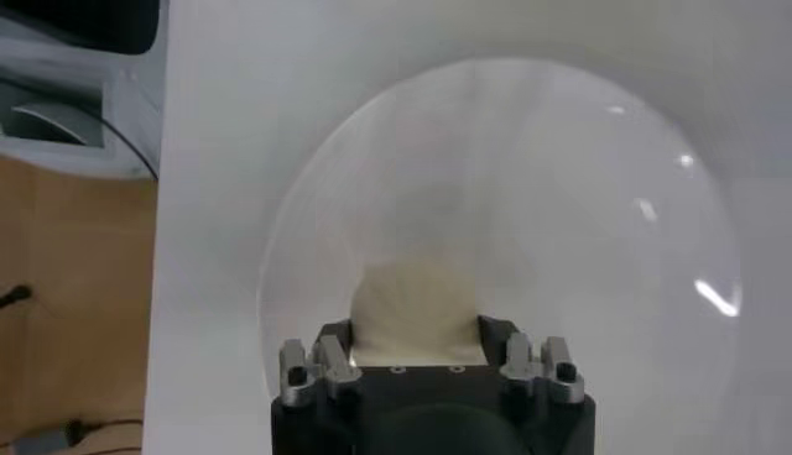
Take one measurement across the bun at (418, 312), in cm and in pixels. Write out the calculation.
Real size ≈ 7.1 cm
Edge pixels: (350, 312), (477, 312)
Size in the image = 477 − 350 = 127 px
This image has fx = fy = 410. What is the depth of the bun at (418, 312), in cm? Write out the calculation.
Distance = focal length × real size ÷ size in the image = 410 × 7.1 ÷ 127 = 22.9 cm
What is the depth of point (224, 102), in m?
0.255
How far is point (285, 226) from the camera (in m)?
0.246
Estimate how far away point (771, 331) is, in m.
0.304
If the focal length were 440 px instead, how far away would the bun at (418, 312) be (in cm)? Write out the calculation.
Distance = focal length × real size ÷ size in the image = 440 × 7.1 ÷ 127 = 24.6 cm
